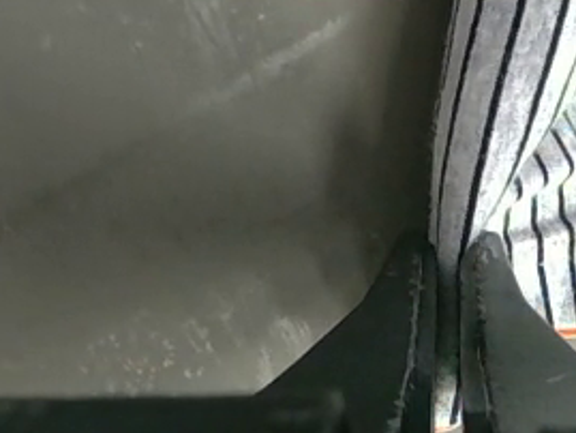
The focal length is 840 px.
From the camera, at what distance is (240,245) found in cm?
13.7

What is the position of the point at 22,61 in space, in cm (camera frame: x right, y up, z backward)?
(-3.2, 1.9, -10.9)

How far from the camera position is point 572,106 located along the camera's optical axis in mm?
150

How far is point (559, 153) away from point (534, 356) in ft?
0.234

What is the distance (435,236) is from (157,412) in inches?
4.04

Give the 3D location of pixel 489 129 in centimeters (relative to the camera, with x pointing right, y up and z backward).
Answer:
(3.2, 1.4, -13.0)

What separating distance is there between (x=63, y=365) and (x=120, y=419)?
0.325 feet

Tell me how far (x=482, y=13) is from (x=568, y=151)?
0.038 m

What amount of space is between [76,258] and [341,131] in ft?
0.144

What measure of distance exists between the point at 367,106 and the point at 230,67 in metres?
0.026

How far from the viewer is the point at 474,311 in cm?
10.4

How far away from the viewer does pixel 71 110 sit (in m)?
0.114

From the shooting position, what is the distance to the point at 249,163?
13.1 cm

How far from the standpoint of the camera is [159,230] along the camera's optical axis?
0.129 m

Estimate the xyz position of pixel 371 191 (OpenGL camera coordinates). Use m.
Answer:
(0.015, 0.004, -0.145)

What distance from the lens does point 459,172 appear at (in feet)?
0.432

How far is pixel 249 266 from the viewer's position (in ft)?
0.459

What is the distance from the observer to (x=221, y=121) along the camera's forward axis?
0.411ft
